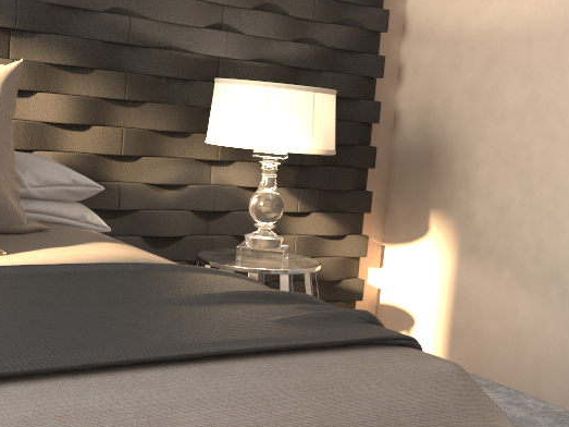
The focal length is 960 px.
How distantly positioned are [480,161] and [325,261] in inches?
31.4

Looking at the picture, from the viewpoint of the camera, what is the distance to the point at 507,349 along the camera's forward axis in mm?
3775

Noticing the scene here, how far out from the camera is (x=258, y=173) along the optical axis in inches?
153

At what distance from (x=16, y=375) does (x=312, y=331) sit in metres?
0.58

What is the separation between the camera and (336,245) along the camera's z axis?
4218 mm

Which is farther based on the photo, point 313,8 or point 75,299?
point 313,8

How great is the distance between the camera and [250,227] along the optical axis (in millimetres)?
3911

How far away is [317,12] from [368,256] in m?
1.15

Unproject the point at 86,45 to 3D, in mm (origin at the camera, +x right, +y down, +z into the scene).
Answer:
(-678, -582, 3433)

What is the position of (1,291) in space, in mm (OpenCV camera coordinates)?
(-516, 144, 1831)

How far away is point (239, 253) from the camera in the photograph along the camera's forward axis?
343 cm

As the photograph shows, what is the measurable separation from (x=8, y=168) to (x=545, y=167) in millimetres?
1992

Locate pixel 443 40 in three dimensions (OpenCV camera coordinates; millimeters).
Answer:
(689, -748, 4114)

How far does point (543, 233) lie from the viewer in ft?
11.9

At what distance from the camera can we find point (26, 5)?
330 centimetres

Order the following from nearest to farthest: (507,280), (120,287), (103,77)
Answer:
(120,287)
(103,77)
(507,280)

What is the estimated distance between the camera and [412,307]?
426 centimetres

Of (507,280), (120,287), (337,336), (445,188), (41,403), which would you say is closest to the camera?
(41,403)

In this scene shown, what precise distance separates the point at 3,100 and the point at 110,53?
0.85 metres

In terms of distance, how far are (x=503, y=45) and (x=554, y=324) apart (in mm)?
1141

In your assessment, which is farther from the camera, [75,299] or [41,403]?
[75,299]

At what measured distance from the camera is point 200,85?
3719mm

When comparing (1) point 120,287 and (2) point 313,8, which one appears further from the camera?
(2) point 313,8
